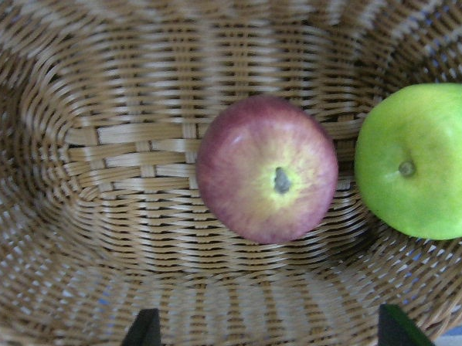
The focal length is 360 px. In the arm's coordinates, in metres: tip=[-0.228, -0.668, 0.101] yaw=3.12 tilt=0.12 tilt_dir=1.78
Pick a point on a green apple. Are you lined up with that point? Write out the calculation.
Green apple: pixel (419, 164)
Going straight down, the gripper lands at: (253, 238)
Offset right in the picture ≈ 0.078 m
Offset up in the picture ≈ 0.062 m
Picture right, in the arm's axes = (cos(yaw), sin(yaw)) = (cos(3.12), sin(3.12)) = (-1.000, 0.022)
Picture up, in the arm's axes = (-sin(yaw), cos(yaw)) = (-0.022, -1.000)
Move = offset right × picture right + offset up × picture up = 0.078 × (-1.000, 0.022) + 0.062 × (-0.022, -1.000) = (-0.079, -0.060) m
New position = tip + move = (-0.228, -0.668) + (-0.079, -0.060) = (-0.307, -0.728) m
Distance to move = √((-0.079)² + (-0.060)²) = 0.099 m
Lined up (within 0.02 m)? 0.099 ≥ 0.02, so no
